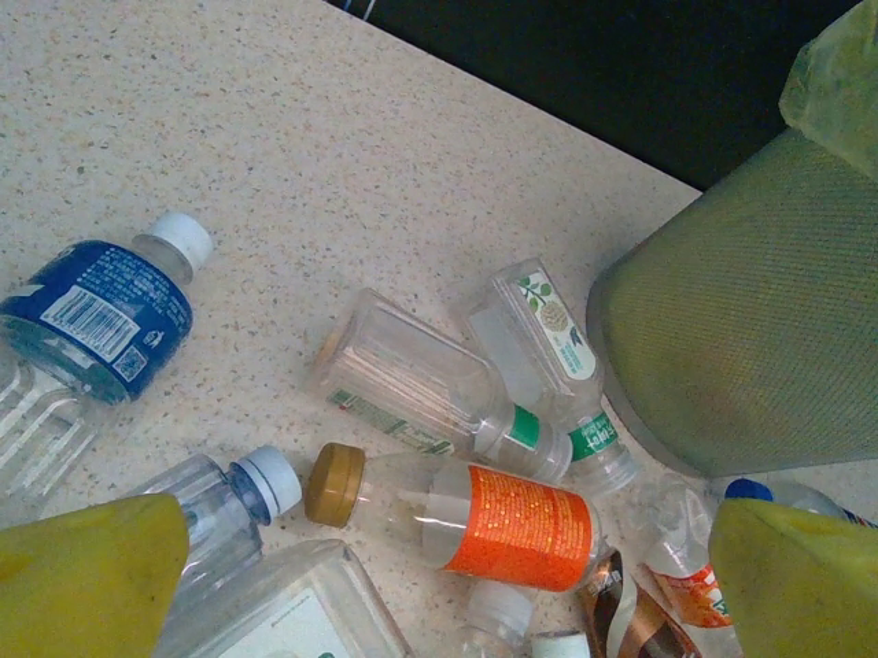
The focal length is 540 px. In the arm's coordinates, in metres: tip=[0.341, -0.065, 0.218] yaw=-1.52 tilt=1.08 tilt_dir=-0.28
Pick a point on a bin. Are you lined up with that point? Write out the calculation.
Bin: at (741, 315)
Where the gripper would land if lowered straight down: (239, 578)
Offset right in the image ≈ 0.256 m
Offset up in the image ≈ 0.155 m
Image right, in the arm's axes = (cos(yaw), sin(yaw)) = (cos(-1.52), sin(-1.52)) = (0.051, -0.999)
Image up, in the arm's axes = (-sin(yaw), cos(yaw)) = (0.999, 0.051)
Move = offset right × image right + offset up × image up = 0.256 × (0.051, -0.999) + 0.155 × (0.999, 0.051) = (0.168, -0.248) m
Goal = tip + move = (0.341, -0.065) + (0.168, -0.248) = (0.509, -0.313) m
Length of the move = √(0.168² + (-0.248)²) = 0.300 m
Lined up (within 0.02 m)? 0.300 ≥ 0.02, so no
